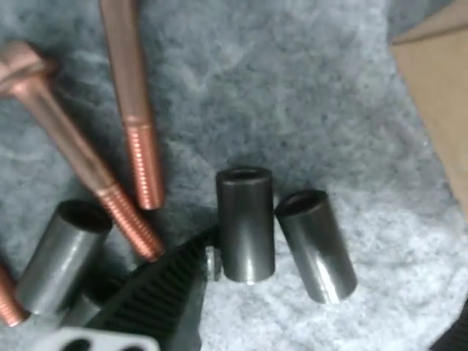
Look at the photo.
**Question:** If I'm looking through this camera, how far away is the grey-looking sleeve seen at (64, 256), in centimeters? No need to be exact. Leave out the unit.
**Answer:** 9

